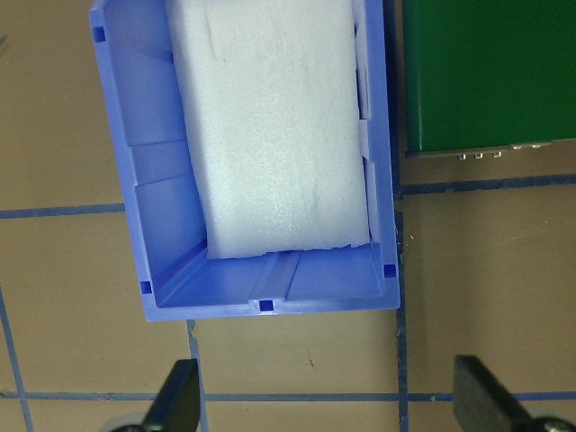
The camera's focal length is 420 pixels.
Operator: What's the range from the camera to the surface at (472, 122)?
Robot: 33.5 cm or so.
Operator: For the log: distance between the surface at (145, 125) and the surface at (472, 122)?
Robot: They're about 26.4 cm apart.
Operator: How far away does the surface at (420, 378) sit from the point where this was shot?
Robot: 46.3 cm.
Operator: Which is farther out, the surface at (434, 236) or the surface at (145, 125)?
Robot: The surface at (434, 236) is the farther one.
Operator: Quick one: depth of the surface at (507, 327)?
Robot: The depth is 44.0 cm.
